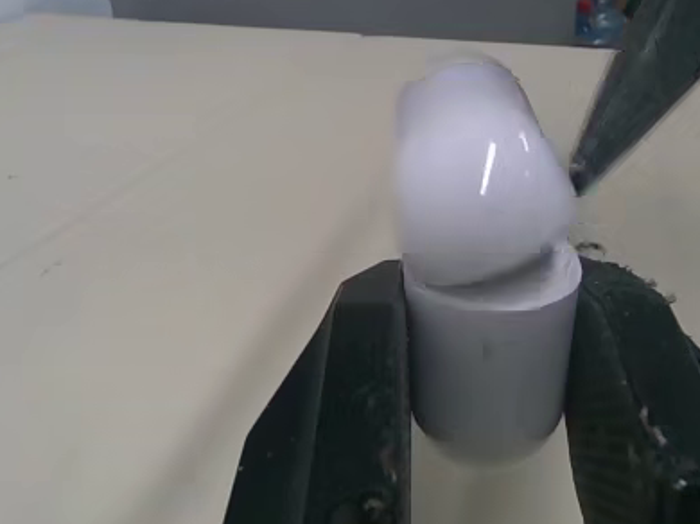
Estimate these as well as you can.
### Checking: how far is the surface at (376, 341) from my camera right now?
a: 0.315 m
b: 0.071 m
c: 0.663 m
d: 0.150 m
b

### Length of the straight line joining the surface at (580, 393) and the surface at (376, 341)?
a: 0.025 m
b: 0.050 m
a

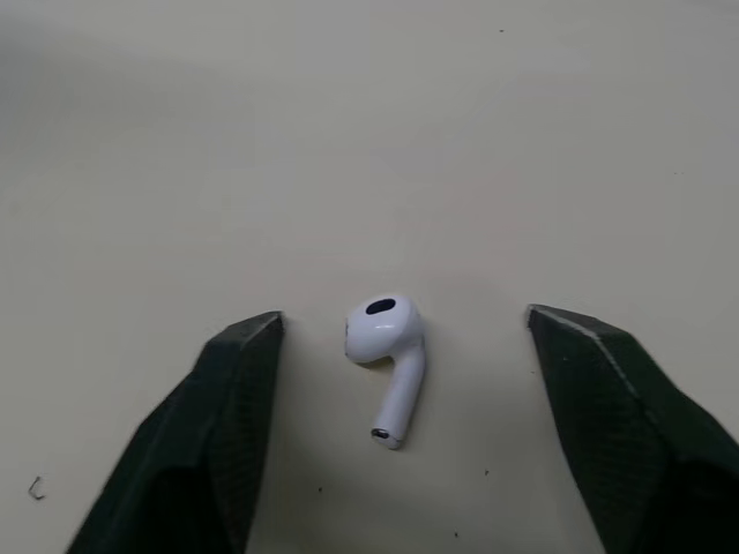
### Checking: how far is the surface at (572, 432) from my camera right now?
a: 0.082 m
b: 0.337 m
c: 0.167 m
a

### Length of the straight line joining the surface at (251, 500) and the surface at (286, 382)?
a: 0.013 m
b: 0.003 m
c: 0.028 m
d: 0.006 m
c

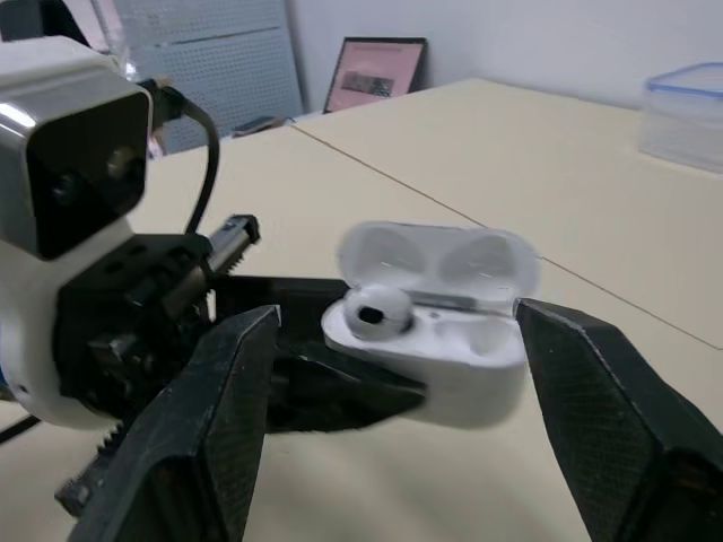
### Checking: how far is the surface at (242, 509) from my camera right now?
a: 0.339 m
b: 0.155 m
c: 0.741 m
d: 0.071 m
d

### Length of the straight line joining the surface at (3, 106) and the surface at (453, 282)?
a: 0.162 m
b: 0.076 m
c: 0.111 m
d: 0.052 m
c

